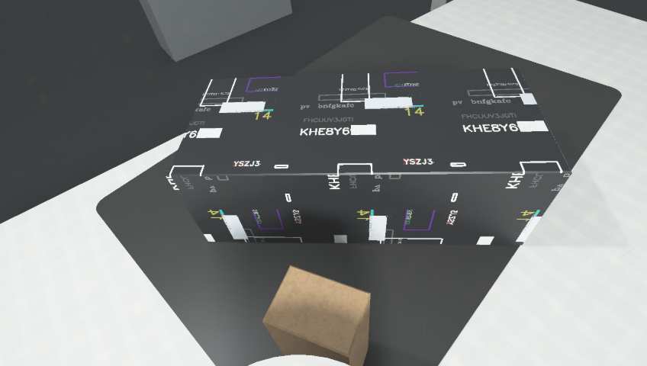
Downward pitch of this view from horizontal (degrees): 50°
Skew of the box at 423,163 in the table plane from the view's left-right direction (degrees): 3°
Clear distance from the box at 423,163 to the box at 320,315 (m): 0.060 m
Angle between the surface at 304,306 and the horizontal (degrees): 0°
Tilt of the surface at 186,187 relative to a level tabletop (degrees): 90°
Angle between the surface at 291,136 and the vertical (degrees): 90°
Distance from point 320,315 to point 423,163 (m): 0.103 m
